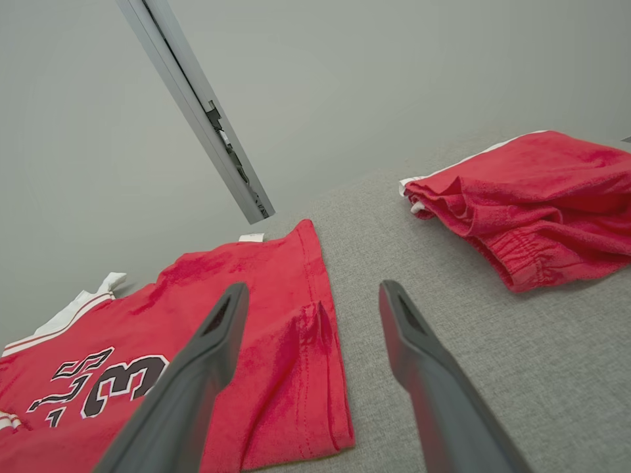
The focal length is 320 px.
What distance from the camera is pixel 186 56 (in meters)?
0.55

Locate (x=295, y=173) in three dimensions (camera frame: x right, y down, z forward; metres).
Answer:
(-0.042, -0.132, 0.680)

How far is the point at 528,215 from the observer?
7.04 inches

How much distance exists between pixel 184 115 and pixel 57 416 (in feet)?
1.66

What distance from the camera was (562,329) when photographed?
16.9 cm

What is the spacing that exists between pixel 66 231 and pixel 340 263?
675 millimetres

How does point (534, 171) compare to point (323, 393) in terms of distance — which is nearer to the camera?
point (323, 393)

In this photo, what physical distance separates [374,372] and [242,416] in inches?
3.08

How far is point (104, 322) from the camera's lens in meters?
0.34

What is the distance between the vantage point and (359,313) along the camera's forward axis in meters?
0.22

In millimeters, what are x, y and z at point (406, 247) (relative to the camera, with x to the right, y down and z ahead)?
(72, 9, 258)

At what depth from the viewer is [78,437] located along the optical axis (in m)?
0.22

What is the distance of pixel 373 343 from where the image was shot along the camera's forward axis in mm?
201

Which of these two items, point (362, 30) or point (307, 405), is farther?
point (362, 30)

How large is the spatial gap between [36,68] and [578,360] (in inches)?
30.65

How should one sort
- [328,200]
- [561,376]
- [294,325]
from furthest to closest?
1. [328,200]
2. [294,325]
3. [561,376]

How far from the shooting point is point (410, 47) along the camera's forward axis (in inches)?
22.87

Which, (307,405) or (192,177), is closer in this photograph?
(307,405)

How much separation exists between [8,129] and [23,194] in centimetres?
12.9

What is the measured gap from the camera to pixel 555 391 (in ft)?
0.49

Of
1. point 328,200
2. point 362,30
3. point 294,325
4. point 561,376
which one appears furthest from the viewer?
point 362,30

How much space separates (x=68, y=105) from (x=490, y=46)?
0.77m

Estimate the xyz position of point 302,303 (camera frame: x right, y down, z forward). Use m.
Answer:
(-0.009, 0.050, 0.243)
